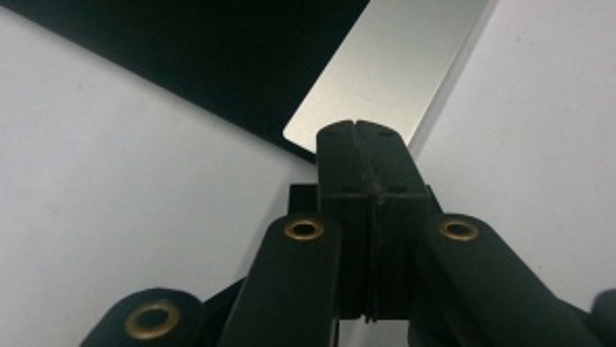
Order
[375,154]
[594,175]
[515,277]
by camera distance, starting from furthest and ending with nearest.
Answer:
[594,175] > [375,154] > [515,277]

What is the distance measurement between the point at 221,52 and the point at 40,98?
5.0cm

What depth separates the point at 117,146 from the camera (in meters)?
0.119

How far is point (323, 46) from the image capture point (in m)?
0.128

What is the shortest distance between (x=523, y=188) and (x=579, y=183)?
0.049 feet

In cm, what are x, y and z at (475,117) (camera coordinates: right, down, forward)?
(4.5, -1.5, 12.0)

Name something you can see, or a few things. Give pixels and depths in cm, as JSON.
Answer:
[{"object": "silver strip", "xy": [396, 46], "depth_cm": 13.0}]

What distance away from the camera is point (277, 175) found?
0.375 ft

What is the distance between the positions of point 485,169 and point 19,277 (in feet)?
0.376

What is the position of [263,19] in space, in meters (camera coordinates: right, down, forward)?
(-0.013, -0.045, 0.132)

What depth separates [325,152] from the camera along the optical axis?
0.302 ft

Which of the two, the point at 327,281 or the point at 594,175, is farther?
the point at 594,175

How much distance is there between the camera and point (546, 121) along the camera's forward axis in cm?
11.9

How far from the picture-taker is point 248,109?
0.121 metres

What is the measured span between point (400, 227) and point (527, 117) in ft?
0.213

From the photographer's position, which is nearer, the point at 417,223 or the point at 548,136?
the point at 417,223

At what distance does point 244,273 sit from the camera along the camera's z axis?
4.12 inches

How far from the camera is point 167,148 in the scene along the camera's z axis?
0.387 ft
